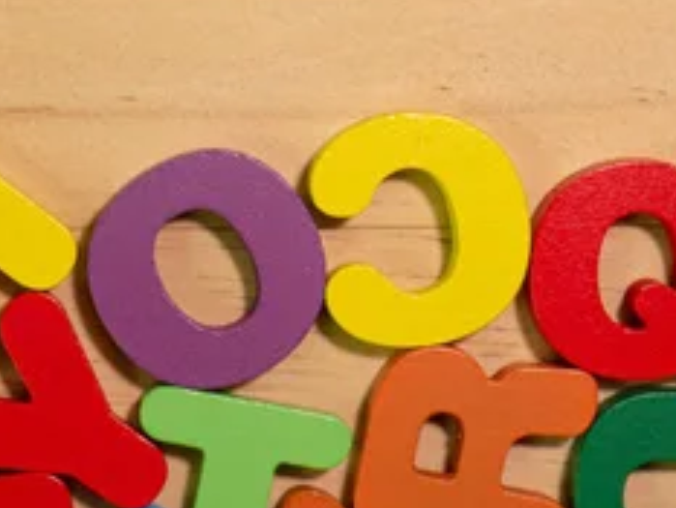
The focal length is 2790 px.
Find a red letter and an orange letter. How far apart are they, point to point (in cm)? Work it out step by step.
Red letter: at (50, 416), depth ≈ 42.9 cm
Orange letter: at (474, 457), depth ≈ 43.3 cm
Gap across the image ≈ 6.6 cm
Depth gap = 43.3 − 42.9 = 0.4 cm
Total distance = √(gap across the image² + depth gap²) = √(6.6² + 0.4²) = 6.6 cm
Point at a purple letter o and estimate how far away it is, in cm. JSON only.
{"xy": [259, 236], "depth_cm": 42.7}
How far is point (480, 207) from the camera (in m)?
0.429
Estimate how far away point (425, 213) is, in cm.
43.7
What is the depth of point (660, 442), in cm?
43.5
